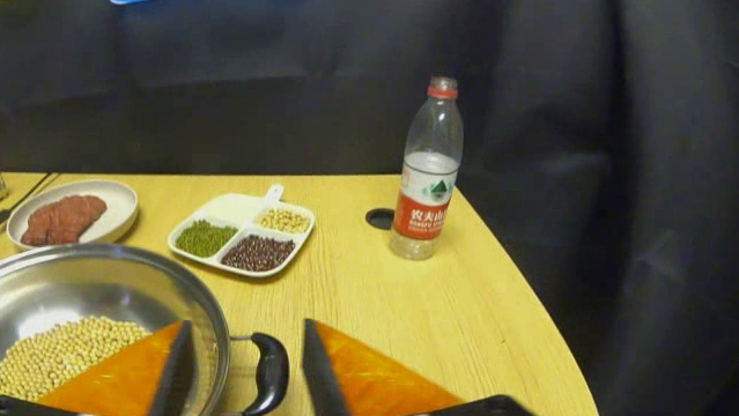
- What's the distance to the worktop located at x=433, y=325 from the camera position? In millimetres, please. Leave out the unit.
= 357
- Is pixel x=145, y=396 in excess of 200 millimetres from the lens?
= no
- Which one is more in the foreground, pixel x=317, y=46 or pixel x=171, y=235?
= pixel x=171, y=235
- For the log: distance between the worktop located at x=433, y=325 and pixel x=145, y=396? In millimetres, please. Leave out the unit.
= 314
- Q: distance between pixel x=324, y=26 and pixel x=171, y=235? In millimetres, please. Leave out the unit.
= 433
